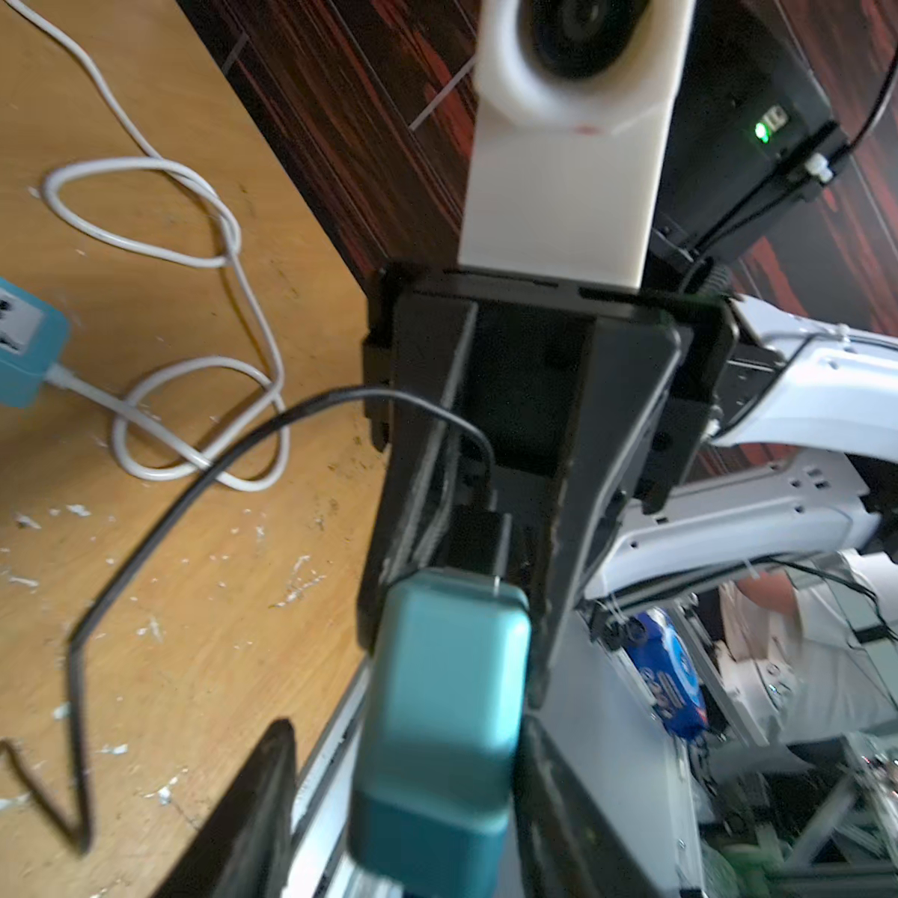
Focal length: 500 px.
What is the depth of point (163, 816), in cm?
24.6
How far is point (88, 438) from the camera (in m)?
0.299
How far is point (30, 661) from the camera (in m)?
0.232
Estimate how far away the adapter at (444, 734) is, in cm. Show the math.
Real size ≈ 2.5 cm
Endpoints: (361, 725), (517, 742)
Apparent size = √((517 - 361)² + (742 - 725)²) = 157 px
Distance from the camera = focal length · real size / apparent size = 500 · 2.5 / 157 = 8.0 cm
